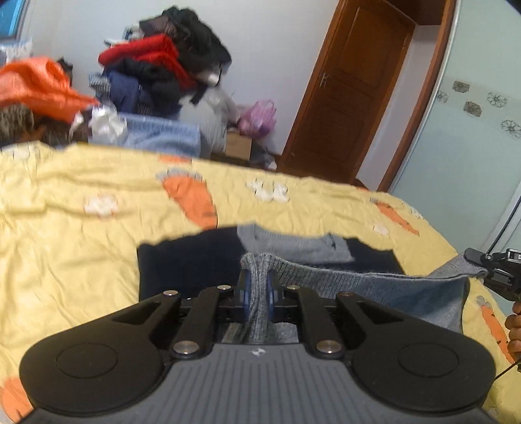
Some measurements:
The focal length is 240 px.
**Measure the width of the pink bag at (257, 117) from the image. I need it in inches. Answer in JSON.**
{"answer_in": 12}

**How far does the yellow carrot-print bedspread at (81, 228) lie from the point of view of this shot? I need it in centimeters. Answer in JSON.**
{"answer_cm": 27}

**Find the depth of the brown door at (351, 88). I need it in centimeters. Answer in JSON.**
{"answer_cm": 202}

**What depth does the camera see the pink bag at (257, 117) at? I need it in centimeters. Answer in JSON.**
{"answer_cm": 185}

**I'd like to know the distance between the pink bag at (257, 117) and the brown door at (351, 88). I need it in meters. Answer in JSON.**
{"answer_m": 1.04}

